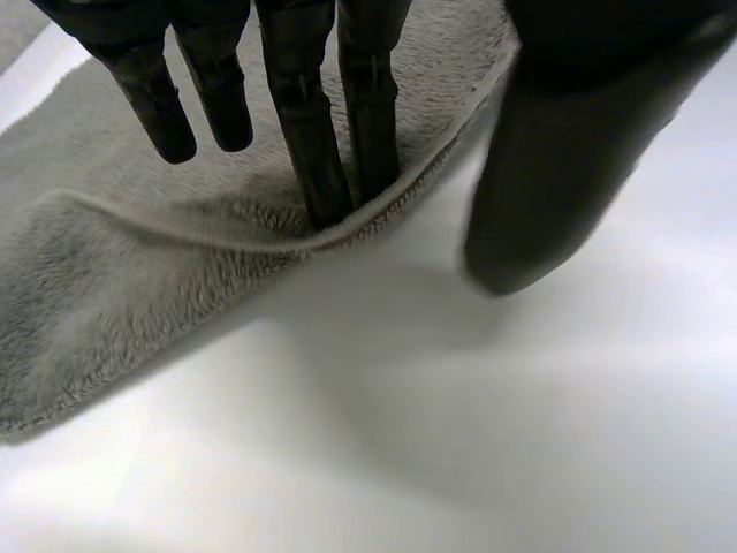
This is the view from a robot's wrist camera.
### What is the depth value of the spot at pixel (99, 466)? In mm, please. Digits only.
254

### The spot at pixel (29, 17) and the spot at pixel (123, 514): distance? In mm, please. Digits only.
686

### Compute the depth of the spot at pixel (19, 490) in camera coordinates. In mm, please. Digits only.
258

